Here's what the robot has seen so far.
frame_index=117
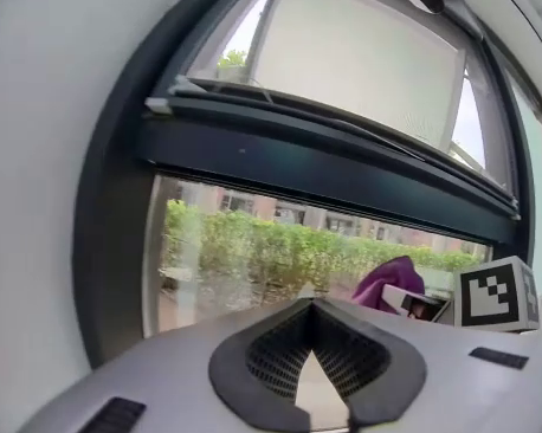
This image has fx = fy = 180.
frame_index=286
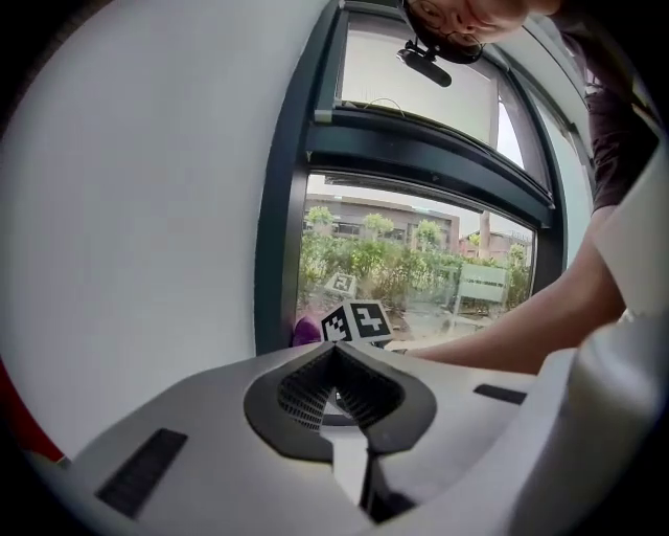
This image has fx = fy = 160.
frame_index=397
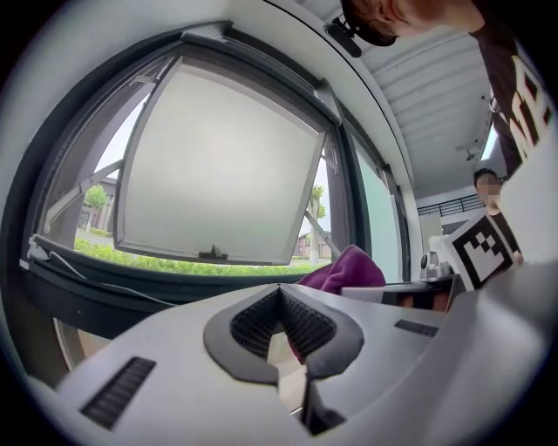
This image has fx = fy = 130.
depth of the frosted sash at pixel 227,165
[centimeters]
44.3 cm.

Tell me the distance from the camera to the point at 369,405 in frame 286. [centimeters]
6.8 cm.

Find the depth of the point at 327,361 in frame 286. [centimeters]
9.2 cm.

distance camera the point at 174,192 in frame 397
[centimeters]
36.9 cm.

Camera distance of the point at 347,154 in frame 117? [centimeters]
21.5 cm.

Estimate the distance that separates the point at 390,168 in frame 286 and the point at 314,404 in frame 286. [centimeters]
37.5 cm.

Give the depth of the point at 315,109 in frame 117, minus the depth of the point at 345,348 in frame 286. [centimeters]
12.3 cm.

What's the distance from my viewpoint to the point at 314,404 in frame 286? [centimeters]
7.7 cm.

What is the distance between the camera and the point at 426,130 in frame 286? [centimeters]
22.0 cm.

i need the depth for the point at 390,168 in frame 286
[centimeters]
28.4 cm.

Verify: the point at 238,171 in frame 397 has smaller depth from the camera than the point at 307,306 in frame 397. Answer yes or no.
No.

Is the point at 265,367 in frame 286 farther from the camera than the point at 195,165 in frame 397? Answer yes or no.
No.

